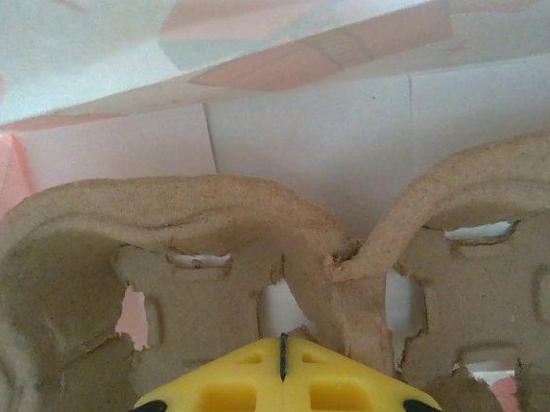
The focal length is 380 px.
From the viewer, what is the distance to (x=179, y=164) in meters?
0.128

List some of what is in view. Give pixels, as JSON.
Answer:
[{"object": "moulded pulp carrier", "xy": [213, 234]}]

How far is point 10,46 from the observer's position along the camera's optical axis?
121 millimetres

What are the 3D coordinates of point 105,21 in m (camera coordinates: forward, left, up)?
(0.116, 0.052, 0.056)

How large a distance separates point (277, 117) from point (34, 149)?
3.40 inches

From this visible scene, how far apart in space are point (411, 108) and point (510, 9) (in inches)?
1.39

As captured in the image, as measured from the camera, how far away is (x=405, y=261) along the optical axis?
0.357 feet

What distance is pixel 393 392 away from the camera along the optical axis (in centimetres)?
6.3

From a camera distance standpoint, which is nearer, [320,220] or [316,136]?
[320,220]

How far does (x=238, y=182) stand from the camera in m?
0.085

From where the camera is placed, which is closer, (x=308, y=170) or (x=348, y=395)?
(x=348, y=395)

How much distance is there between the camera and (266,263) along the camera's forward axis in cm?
11.7

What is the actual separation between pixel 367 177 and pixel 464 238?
0.112ft

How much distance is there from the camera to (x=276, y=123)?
0.395ft

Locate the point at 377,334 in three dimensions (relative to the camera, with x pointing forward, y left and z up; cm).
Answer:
(8.5, -2.3, -2.9)

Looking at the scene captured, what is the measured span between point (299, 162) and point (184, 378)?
7.6cm

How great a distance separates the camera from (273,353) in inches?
3.10

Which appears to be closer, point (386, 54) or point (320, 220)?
point (320, 220)
